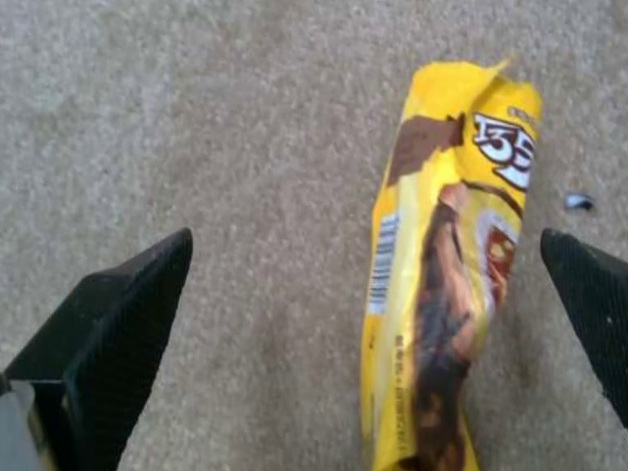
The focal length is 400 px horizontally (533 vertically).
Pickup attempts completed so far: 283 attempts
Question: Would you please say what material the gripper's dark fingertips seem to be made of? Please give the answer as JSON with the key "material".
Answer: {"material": "rubber or plastic"}

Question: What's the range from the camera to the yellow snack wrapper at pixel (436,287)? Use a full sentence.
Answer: The yellow snack wrapper at pixel (436,287) is at a depth of 4.9 inches.

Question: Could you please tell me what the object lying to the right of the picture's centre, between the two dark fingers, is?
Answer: It is a yellow and brown snack wrapper with a barcode on its side.

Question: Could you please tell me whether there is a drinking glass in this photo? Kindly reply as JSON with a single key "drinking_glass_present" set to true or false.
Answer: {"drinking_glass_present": false}

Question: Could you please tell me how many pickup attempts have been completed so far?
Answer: 283 attempts

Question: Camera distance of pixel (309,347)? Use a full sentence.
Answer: Pixel (309,347) lies at roughly 7.0 inches from the camera.

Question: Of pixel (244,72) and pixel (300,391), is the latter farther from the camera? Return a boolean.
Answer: False

